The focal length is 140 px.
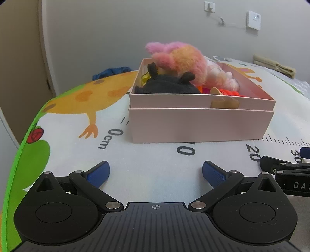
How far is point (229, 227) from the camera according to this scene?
0.137 feet

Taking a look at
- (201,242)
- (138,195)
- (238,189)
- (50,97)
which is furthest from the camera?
(50,97)

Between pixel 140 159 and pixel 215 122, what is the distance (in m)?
0.095

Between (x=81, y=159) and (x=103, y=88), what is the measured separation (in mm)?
208

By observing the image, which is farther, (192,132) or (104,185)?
(192,132)

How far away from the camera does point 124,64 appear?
111.5 cm

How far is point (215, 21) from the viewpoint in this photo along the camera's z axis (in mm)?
825

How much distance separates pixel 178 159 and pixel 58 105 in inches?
10.83

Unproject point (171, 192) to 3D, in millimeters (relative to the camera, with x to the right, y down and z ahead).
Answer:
(15, 62, 131)

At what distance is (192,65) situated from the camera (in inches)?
7.16

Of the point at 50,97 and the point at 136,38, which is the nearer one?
the point at 136,38

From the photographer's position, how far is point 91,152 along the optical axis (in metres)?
0.168

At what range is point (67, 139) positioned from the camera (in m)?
0.187

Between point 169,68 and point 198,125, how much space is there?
8.3 cm

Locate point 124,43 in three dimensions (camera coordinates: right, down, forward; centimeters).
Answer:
(-24.7, -68.0, 100.0)

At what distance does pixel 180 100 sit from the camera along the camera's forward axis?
141mm

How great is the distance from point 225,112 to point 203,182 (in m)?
0.079

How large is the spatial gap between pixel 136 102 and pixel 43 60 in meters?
1.487

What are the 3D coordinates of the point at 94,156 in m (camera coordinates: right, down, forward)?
(-0.074, 0.034, 0.165)

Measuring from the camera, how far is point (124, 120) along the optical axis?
8.51 inches

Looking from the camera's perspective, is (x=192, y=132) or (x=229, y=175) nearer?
(x=229, y=175)

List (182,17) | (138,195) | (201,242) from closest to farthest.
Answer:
(201,242), (138,195), (182,17)

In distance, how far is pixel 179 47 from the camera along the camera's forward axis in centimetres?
18.0
